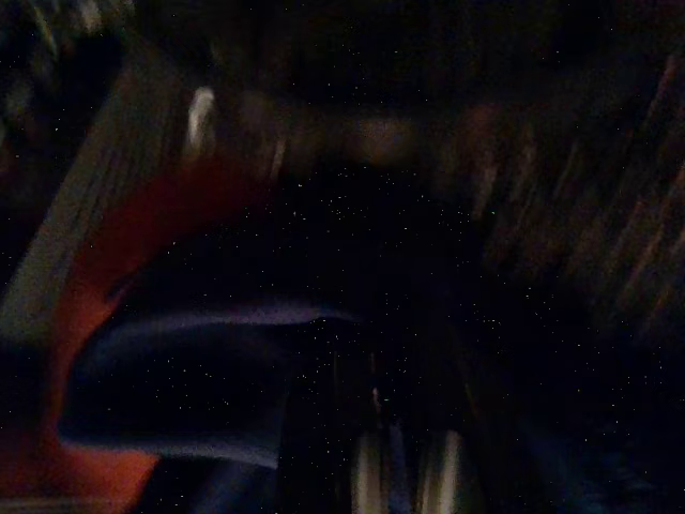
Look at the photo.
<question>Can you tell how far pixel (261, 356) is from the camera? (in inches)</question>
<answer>The camera is 4.8 in from pixel (261, 356).</answer>
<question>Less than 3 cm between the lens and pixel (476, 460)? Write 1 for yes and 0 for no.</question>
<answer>0</answer>
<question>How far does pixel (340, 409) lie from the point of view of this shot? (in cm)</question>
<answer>7.5 cm.</answer>
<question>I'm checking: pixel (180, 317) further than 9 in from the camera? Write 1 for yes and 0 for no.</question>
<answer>0</answer>
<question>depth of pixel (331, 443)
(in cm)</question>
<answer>Maybe 7.0 cm.</answer>
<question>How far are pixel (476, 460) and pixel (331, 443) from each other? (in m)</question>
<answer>Straight line: 0.024 m.</answer>
